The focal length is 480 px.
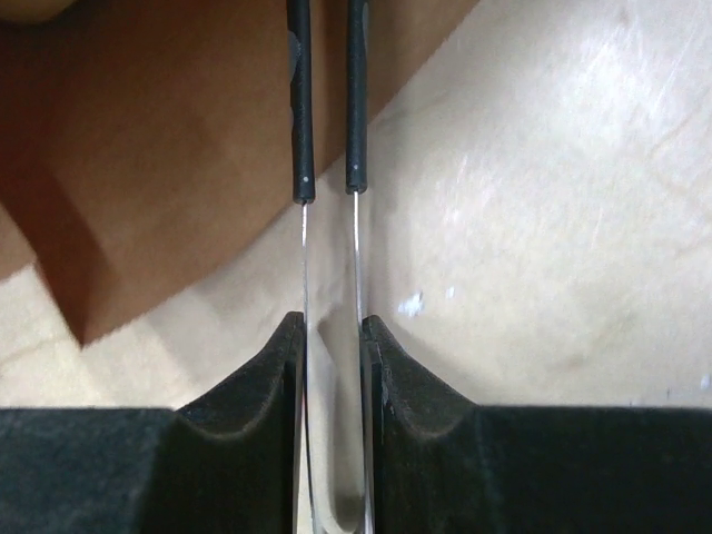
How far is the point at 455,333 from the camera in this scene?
144 mm

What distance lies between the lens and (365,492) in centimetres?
15.0

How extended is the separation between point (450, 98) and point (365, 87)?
26 mm

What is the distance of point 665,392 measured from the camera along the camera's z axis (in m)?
0.126

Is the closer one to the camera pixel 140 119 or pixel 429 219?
pixel 429 219

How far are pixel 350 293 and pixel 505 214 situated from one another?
0.172ft

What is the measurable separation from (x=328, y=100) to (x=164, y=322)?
0.102m

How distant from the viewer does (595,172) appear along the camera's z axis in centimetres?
13.2

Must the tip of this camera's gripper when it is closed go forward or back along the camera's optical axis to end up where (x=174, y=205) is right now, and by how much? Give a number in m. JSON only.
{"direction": "forward", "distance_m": 0.020}

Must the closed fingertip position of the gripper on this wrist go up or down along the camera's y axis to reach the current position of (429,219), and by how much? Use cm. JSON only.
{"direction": "up", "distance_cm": 3.2}

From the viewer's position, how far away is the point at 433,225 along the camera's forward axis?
5.76 inches

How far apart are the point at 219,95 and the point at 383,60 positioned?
5.8cm

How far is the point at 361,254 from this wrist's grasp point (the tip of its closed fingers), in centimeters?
2.4

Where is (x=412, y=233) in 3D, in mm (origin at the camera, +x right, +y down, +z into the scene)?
(17, -10, 148)

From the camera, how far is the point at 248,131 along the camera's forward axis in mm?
163

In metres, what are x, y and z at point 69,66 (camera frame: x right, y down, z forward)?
(-0.109, -0.076, 0.178)

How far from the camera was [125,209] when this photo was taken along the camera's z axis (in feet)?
0.566

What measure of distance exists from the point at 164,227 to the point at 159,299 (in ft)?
0.086

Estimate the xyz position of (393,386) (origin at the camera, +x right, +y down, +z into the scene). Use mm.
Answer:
(7, 22, 90)

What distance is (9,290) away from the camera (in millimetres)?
210

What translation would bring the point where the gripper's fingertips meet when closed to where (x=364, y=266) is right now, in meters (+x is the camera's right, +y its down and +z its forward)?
(0.009, -0.018, 0.004)

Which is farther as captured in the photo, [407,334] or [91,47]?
[91,47]

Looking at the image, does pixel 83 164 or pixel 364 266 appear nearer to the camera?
pixel 364 266

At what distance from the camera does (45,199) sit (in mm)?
175

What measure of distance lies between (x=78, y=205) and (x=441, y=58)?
0.452 feet
